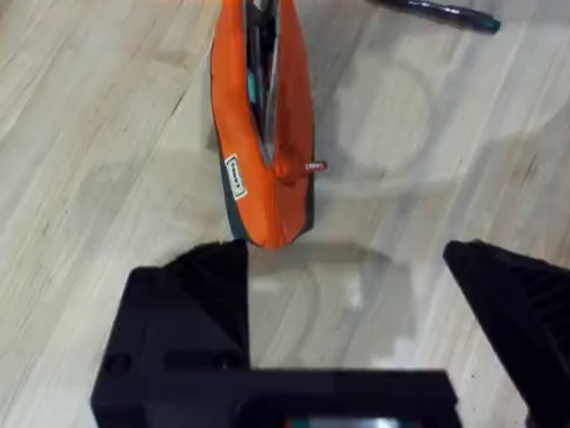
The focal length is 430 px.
- the surface at (43,87) z-depth: 419 mm
- the surface at (141,69) camera distance: 429 mm
- the surface at (346,48)–the surface at (334,158) distance: 117 mm
- estimated 3D distance, the surface at (551,221) to the surface at (502,25): 204 mm
- the surface at (346,48) depth from viewpoint: 447 mm
- distance from the surface at (486,182) to the surface at (43,87): 446 mm
